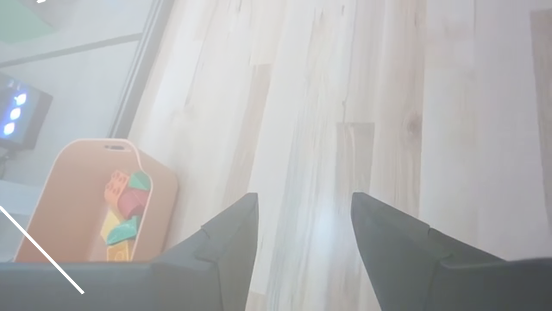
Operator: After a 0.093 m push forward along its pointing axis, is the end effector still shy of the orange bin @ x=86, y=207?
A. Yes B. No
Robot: A
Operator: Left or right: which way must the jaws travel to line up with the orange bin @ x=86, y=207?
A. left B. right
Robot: A
